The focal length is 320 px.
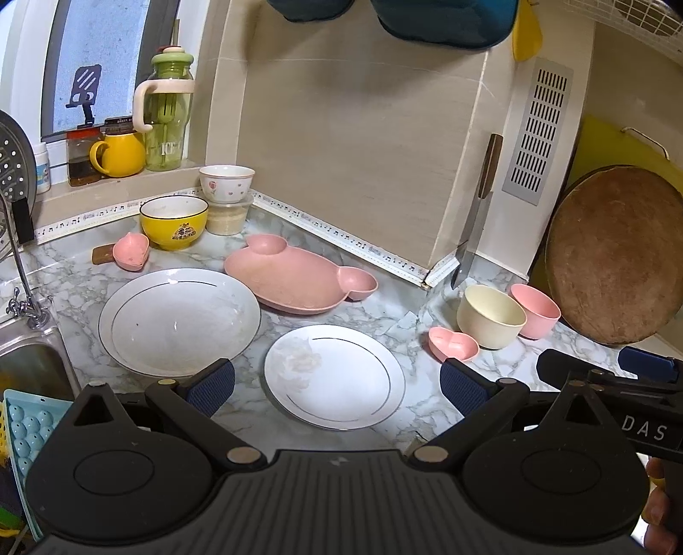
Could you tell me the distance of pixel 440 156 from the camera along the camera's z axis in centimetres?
40.3

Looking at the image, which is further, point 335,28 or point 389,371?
point 335,28

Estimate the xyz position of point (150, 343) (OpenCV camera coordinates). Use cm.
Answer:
(-22.7, 7.1, 33.8)

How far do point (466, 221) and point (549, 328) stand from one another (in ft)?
0.826

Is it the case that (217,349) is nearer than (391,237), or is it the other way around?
(217,349)

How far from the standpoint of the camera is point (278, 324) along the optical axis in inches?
16.64

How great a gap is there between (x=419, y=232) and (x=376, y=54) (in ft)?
0.950

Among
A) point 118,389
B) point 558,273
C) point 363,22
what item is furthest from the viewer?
point 558,273

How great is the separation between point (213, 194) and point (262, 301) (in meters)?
0.272

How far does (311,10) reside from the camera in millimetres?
393

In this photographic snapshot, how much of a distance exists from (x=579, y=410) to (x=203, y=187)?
2.087 ft

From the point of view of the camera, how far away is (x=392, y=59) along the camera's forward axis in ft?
1.261

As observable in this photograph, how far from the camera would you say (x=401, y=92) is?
40.0 cm

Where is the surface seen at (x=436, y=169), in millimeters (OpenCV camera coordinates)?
(138, -162, 413)

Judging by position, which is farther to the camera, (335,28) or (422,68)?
(335,28)

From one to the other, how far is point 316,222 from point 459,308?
0.969 ft

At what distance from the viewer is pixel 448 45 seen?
1.079ft

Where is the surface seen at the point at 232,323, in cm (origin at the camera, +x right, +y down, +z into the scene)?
(-13.8, 5.0, 40.1)

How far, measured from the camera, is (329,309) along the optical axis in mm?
431

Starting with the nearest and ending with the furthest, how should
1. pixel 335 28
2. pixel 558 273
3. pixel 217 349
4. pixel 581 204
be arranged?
1. pixel 217 349
2. pixel 335 28
3. pixel 581 204
4. pixel 558 273

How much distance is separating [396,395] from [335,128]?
416mm

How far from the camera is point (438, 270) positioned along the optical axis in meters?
0.521

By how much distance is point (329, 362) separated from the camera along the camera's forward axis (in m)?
0.376
